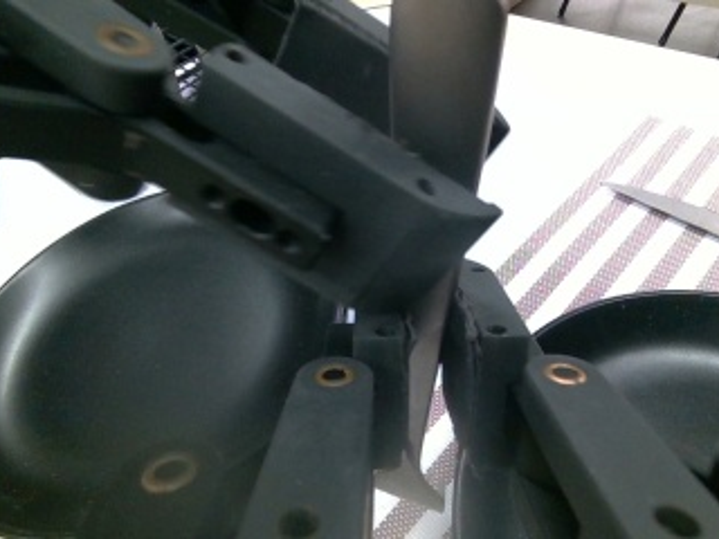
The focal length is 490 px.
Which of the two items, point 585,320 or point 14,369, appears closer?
point 585,320

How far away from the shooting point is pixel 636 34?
1662 millimetres

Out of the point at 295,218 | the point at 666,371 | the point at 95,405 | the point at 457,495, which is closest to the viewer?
the point at 295,218

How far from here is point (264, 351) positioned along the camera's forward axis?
25.7 cm

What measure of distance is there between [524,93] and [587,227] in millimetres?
161

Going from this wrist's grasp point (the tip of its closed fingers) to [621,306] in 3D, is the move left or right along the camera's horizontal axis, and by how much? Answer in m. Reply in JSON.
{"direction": "right", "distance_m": 0.112}

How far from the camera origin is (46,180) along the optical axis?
0.435 metres

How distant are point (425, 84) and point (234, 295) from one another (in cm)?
23.6

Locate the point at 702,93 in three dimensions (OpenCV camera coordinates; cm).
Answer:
(28.9, -14.9, 39.6)

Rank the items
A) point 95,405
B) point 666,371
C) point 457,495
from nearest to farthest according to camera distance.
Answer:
point 457,495, point 666,371, point 95,405

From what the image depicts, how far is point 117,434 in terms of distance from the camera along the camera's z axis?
9.47 inches

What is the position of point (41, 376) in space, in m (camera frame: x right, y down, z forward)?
(-0.173, 0.058, 0.272)

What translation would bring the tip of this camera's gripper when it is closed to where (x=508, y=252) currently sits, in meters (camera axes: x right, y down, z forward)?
(0.078, -0.016, 0.181)

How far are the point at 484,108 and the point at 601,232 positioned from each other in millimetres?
257

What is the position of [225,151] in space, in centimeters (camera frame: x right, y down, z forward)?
(-1.7, -1.5, 6.4)

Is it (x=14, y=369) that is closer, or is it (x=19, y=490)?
(x=19, y=490)

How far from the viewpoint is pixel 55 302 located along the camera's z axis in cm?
30.0

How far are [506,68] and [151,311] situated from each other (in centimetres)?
35.7

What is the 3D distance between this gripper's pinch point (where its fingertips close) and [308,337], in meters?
0.142

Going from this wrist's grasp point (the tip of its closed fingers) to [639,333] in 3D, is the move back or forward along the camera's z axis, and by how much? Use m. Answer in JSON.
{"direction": "forward", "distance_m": 0.115}

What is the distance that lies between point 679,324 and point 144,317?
0.926ft

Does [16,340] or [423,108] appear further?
[16,340]

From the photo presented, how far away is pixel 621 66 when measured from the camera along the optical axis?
1.439 ft

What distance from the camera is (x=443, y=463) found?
0.221 metres

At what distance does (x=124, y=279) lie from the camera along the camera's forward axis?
30.8 cm

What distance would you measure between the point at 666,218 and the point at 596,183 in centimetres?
4.9

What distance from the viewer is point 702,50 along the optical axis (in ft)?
4.981
